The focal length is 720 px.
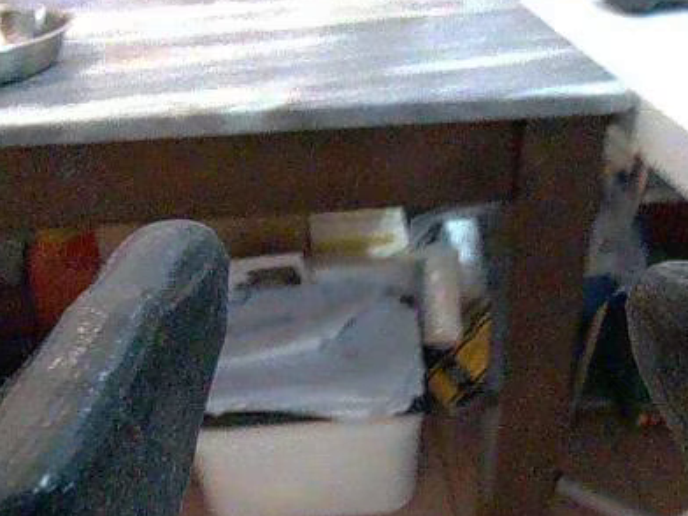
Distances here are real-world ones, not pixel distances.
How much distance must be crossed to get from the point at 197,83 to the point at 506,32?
269mm

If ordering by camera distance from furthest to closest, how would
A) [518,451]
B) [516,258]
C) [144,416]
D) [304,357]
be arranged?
[304,357] > [518,451] > [516,258] > [144,416]

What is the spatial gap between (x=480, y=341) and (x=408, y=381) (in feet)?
0.546

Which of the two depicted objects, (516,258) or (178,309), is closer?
(178,309)

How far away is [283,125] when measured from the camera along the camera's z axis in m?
0.471

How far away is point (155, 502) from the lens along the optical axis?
78 mm

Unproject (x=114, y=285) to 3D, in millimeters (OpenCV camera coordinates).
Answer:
(-25, 3, 81)

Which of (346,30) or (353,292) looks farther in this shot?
(353,292)

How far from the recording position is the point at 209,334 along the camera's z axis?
0.314 feet

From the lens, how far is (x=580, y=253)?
55.7 cm

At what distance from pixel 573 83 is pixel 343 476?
0.694 metres

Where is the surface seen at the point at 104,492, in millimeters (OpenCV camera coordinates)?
(-21, 21, 65)

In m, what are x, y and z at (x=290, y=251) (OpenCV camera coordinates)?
(-0.080, -0.010, 1.107)

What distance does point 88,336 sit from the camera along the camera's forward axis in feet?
0.237

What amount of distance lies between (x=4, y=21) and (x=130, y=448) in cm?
62.5

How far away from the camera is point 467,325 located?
1051 millimetres

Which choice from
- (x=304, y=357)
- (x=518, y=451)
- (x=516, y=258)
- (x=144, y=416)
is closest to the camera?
(x=144, y=416)

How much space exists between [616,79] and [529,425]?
34.1cm

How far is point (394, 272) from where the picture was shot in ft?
3.542

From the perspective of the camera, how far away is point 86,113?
47.1cm

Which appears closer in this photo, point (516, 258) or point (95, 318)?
point (95, 318)

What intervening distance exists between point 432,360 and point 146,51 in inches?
26.50

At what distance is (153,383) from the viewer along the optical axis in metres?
0.075
